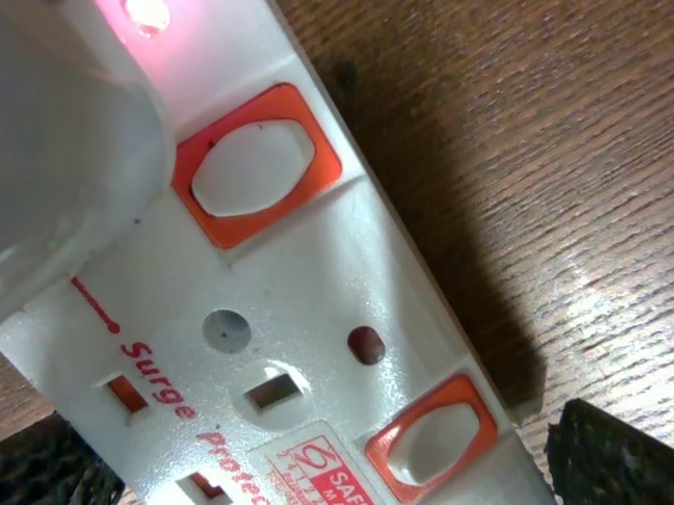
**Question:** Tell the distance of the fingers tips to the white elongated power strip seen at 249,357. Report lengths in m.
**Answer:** 0.034m.

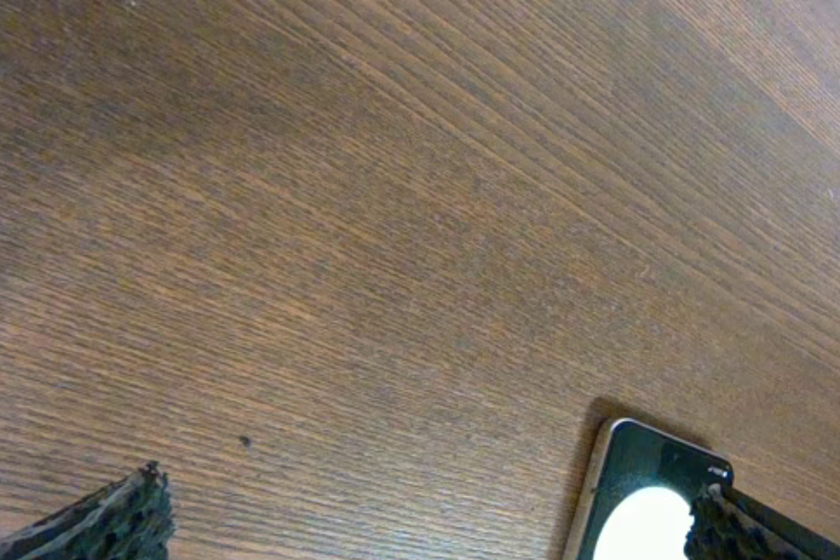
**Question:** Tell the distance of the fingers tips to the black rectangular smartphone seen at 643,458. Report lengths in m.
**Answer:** 0.143m.

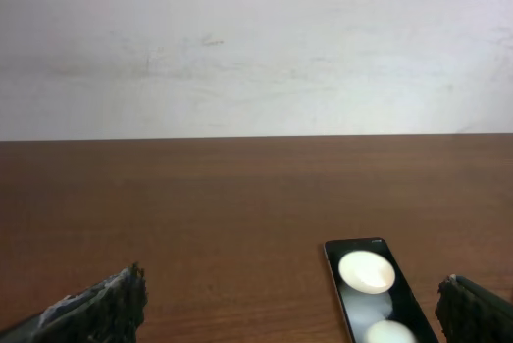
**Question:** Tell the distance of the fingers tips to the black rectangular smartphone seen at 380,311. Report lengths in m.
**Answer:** 0.221m.

